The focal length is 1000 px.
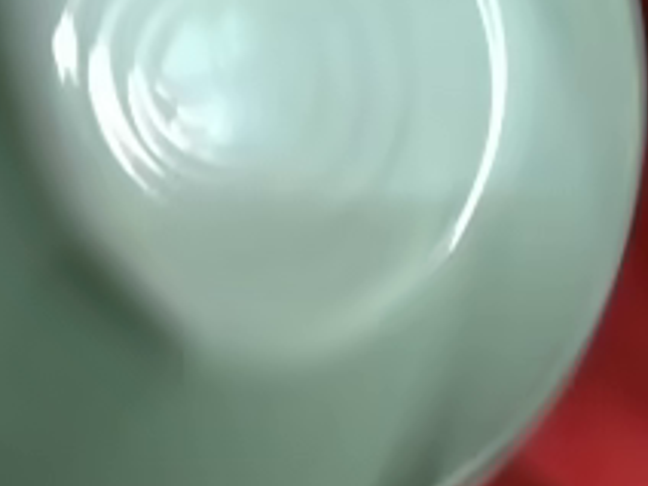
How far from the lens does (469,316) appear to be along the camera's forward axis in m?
0.138

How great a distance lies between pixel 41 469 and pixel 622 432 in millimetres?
90

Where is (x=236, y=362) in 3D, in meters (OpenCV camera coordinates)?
(-0.013, 0.018, 0.151)

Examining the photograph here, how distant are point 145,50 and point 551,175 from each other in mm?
61

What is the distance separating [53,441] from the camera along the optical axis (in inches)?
5.39

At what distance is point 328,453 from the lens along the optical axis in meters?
0.137

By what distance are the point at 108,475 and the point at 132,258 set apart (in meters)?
0.035

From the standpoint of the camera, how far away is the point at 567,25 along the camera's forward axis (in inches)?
5.07

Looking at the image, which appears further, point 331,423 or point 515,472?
point 515,472

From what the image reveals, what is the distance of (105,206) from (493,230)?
0.059 meters

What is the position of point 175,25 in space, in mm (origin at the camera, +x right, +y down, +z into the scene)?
(-21, -31, 143)

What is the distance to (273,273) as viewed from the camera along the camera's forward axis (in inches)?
5.90

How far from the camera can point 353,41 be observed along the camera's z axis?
0.138 m

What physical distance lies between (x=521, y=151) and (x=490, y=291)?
0.78 inches

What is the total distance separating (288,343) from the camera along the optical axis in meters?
0.151

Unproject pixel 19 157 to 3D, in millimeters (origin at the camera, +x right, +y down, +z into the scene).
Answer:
(-46, -13, 153)

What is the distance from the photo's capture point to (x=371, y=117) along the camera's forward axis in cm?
14.0

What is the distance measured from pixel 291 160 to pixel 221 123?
0.038ft

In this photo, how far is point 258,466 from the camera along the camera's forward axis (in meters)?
0.138
